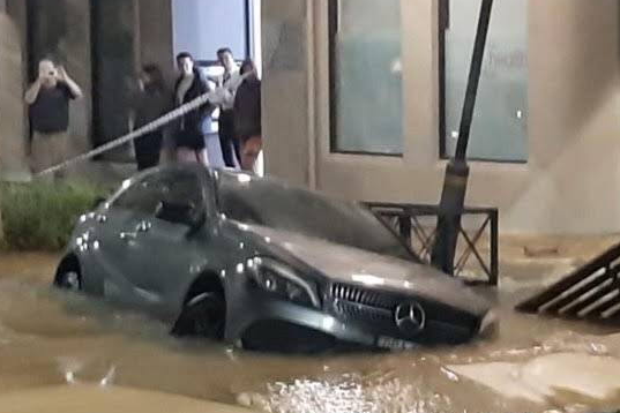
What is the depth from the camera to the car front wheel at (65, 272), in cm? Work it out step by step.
Edges: (69, 255), (69, 290)
Actual span across the view ≈ 30.2 cm
Span in pixels = 290 - 255 = 35 px
Focal length ≈ 1670 px
Distance = focal length × actual span / span in pixels = 1670 × 30.2 / 35 = 1441.0 cm
